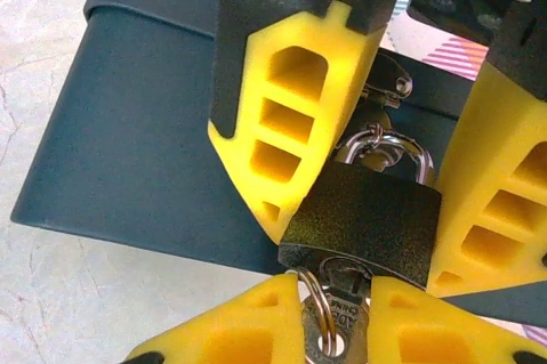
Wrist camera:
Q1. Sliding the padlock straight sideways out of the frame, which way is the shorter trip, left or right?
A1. Right.

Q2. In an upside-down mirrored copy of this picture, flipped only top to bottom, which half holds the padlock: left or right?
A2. Right.

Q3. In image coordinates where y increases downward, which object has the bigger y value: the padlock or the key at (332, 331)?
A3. The key.

